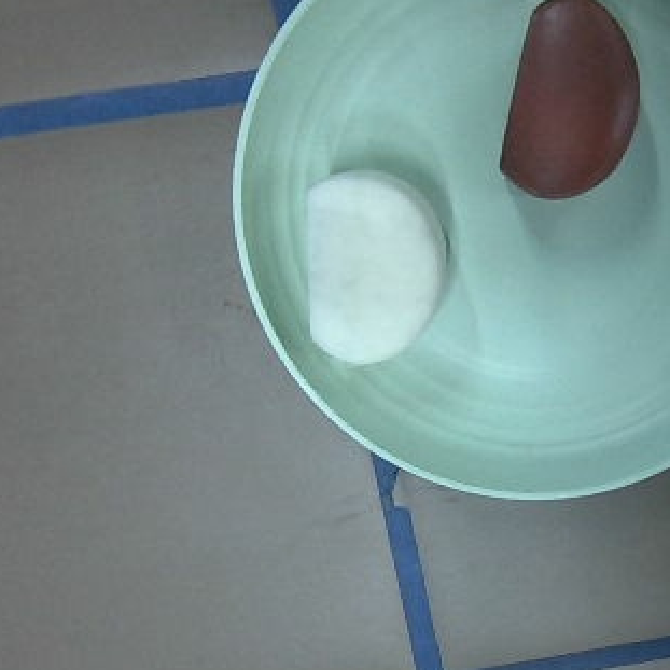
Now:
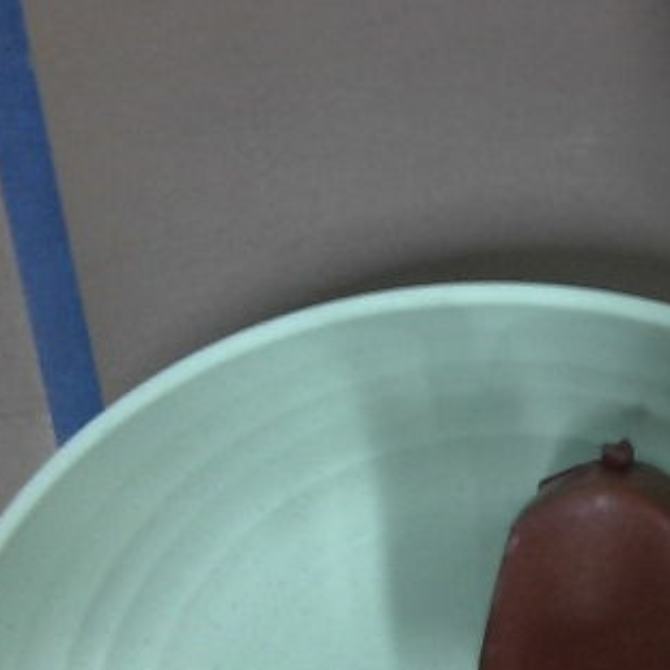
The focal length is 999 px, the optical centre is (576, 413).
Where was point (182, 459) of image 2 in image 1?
[357, 9]
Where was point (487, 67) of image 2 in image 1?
out of view
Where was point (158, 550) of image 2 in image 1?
[340, 68]
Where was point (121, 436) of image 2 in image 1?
out of view
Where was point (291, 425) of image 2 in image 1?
out of view
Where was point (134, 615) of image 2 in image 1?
[327, 108]
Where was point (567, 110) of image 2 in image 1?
out of view
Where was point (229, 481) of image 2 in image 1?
[377, 27]
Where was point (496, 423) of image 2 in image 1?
out of view
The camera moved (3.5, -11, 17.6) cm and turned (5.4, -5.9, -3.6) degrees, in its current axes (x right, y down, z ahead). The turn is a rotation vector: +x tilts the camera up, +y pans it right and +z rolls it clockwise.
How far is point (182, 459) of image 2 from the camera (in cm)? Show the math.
Same point in image 1: (357, 9)
Lens distortion: small
Without the rotation = (357, 9) rotated by (-5.4, 5.9, 3.6) degrees = (490, 111)
Shift in y = 111 - 459 = -348 px
Pixels from centre = 111 - 413 = -302 px
Depth = (focal length * move down - pixels from centre * move ahead) / shift = (999 * (-11) - (-302) * 17.6) / (-348) = (-10989 - (-5315.2)) / (-348) = -5673.8 / (-348) = 16.3 cm
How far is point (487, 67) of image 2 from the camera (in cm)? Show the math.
Same point in image 1: out of view, so can't triangulate
Estimated depth: about 16.1 cm
